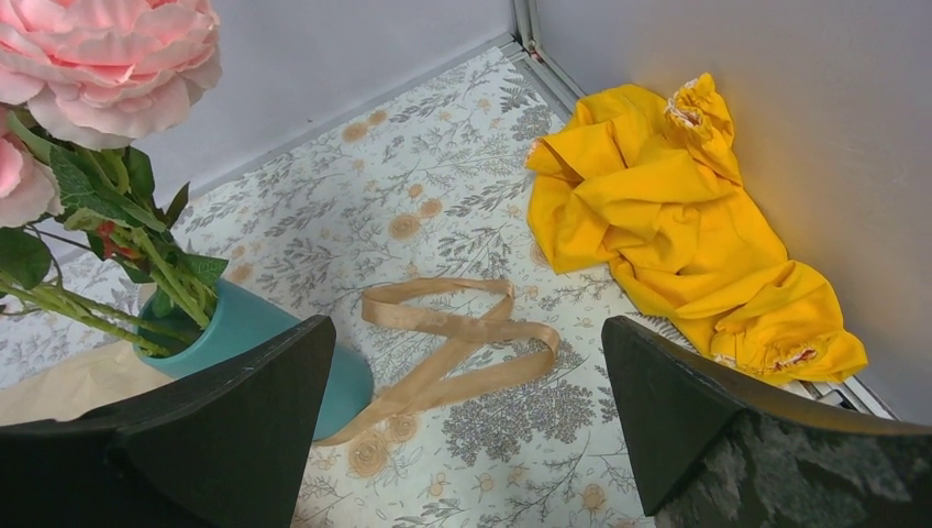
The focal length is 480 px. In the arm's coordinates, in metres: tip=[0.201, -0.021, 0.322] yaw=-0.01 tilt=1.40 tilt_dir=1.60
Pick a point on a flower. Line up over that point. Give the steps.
Flower: at (108, 61)
Where the gripper would land: (550, 466)
Offset right in the picture ≈ -0.089 m
Offset up in the picture ≈ 0.059 m
Picture right, in the arm's axes = (cos(yaw), sin(yaw)) = (cos(-0.01), sin(-0.01)) = (1.000, -0.010)
Picture up, in the arm's axes = (-sin(yaw), cos(yaw)) = (0.010, 1.000)
Move = offset right × picture right + offset up × picture up = -0.089 × (1.000, -0.010) + 0.059 × (0.010, 1.000) = (-0.088, 0.060) m
Goal = tip + move = (0.201, -0.021) + (-0.088, 0.060) = (0.113, 0.039) m
Distance to move = √((-0.088)² + 0.060²) = 0.107 m
Lined up already (within 0.02 m)? 0.107 ≥ 0.02, so no
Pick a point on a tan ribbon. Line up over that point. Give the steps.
Tan ribbon: at (422, 393)
Where the gripper would land: (550, 466)
Offset right in the picture ≈ -0.122 m
Offset up in the picture ≈ 0.073 m
Picture right, in the arm's axes = (cos(yaw), sin(yaw)) = (cos(-0.01), sin(-0.01)) = (1.000, -0.010)
Picture up, in the arm's axes = (-sin(yaw), cos(yaw)) = (0.010, 1.000)
Move = offset right × picture right + offset up × picture up = -0.122 × (1.000, -0.010) + 0.073 × (0.010, 1.000) = (-0.121, 0.074) m
Goal = tip + move = (0.201, -0.021) + (-0.121, 0.074) = (0.080, 0.053) m
Distance to move = √((-0.121)² + 0.074²) = 0.142 m
Lined up already (within 0.02 m)? 0.142 ≥ 0.02, so no
